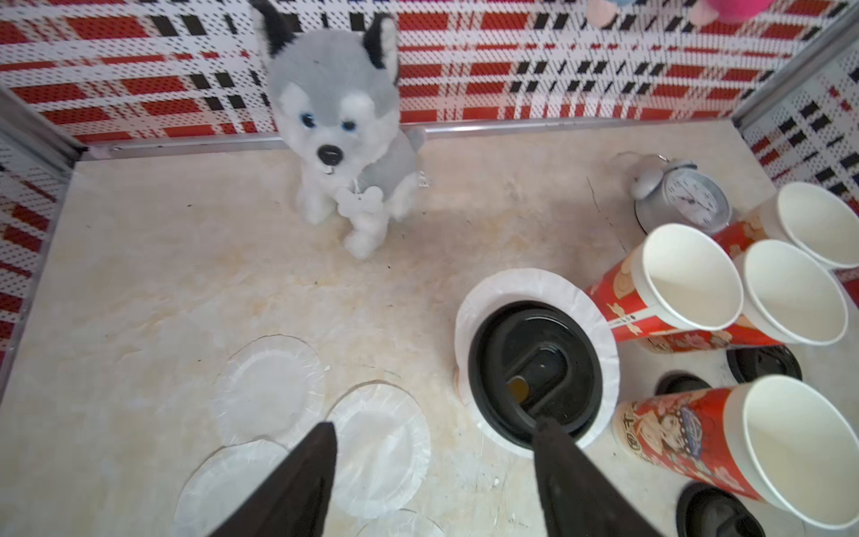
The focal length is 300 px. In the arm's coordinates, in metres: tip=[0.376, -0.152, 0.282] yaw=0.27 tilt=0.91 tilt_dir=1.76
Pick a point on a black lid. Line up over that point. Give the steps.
Black lid: at (533, 367)
Going straight down, the gripper lands at: (408, 422)
Offset right in the picture ≈ 0.074 m
Offset up in the picture ≈ 0.032 m
Picture right, in the arm's axes = (cos(yaw), sin(yaw)) = (cos(0.27), sin(0.27)) = (0.964, 0.267)
Picture up, in the arm's axes = (-sin(yaw), cos(yaw)) = (-0.267, 0.964)
Move = offset right × picture right + offset up × picture up = 0.074 × (0.964, 0.267) + 0.032 × (-0.267, 0.964) = (0.063, 0.051) m
Goal = tip + move = (0.376, -0.152) + (0.063, 0.051) = (0.439, -0.101) m
Distance to move = √(0.063² + 0.051²) = 0.081 m
Already lined up (within 0.02 m)? 0.081 ≥ 0.02, so no
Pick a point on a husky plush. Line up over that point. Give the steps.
Husky plush: at (333, 130)
Going straight down, the gripper lands at: (408, 422)
Offset right in the picture ≈ -0.077 m
Offset up in the picture ≈ 0.216 m
Picture right, in the arm's axes = (cos(yaw), sin(yaw)) = (cos(0.27), sin(0.27)) = (0.964, 0.267)
Picture up, in the arm's axes = (-sin(yaw), cos(yaw)) = (-0.267, 0.964)
Move = offset right × picture right + offset up × picture up = -0.077 × (0.964, 0.267) + 0.216 × (-0.267, 0.964) = (-0.132, 0.188) m
Goal = tip + move = (0.376, -0.152) + (-0.132, 0.188) = (0.244, 0.036) m
Distance to move = √((-0.132)² + 0.188²) = 0.230 m
Already lined up (within 0.02 m)? 0.230 ≥ 0.02, so no
